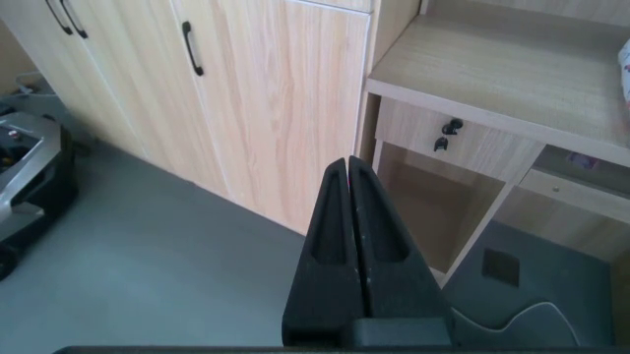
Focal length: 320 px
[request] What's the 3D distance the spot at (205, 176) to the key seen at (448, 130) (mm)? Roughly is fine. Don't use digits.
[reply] Seven hundred sixteen millimetres.
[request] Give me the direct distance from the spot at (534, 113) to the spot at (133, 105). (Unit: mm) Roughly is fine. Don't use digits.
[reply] Nine hundred thirty-eight millimetres.
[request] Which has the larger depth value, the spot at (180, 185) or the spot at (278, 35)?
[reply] The spot at (180, 185).
